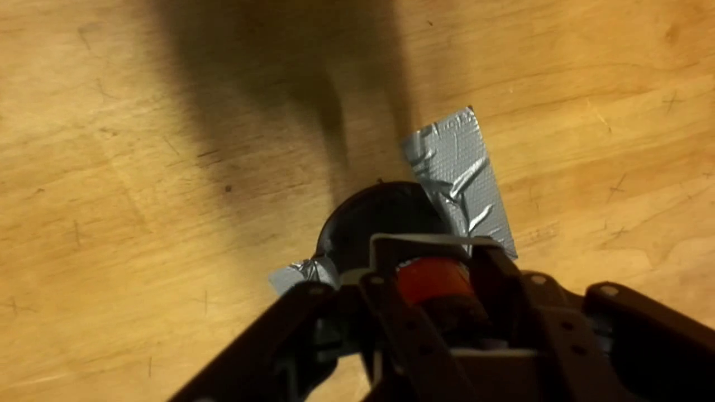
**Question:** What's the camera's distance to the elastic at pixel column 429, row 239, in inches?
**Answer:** 8.7 inches from the camera.

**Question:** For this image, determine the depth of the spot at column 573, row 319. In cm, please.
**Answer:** Maybe 9.9 centimetres.

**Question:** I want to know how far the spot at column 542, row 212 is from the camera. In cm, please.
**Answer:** 29.6 centimetres.

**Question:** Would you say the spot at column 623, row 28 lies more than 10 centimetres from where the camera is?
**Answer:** Yep.

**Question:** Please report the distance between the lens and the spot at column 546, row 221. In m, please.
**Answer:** It's 0.300 metres away.

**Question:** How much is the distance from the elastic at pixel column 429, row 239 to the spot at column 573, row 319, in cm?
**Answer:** They're about 12.3 centimetres apart.

